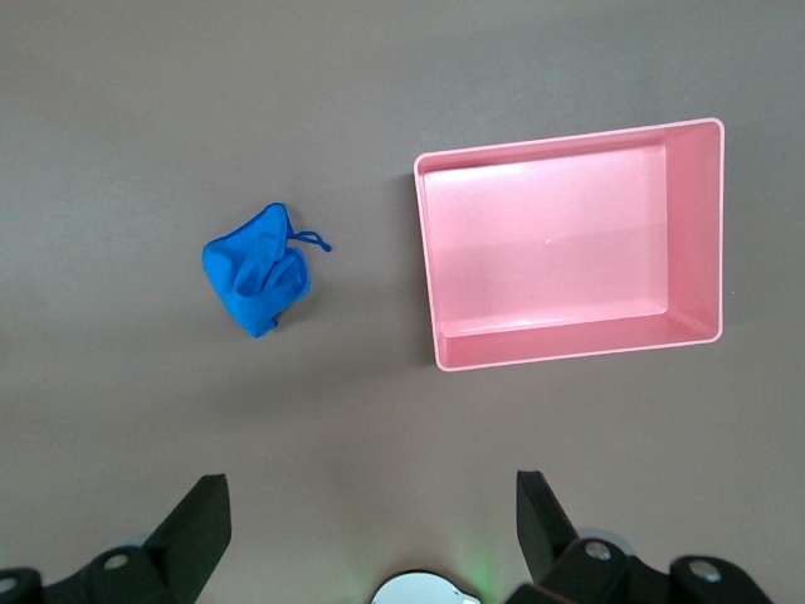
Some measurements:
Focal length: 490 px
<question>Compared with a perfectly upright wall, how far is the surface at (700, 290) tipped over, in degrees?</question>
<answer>About 5 deg.</answer>
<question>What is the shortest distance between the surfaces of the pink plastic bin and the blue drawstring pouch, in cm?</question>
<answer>About 12cm.</answer>
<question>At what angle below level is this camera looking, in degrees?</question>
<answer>About 79 deg.</answer>
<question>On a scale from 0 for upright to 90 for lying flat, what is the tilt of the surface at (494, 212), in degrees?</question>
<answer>About 90 deg.</answer>
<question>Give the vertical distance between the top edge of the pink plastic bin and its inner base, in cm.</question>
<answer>About 9cm.</answer>
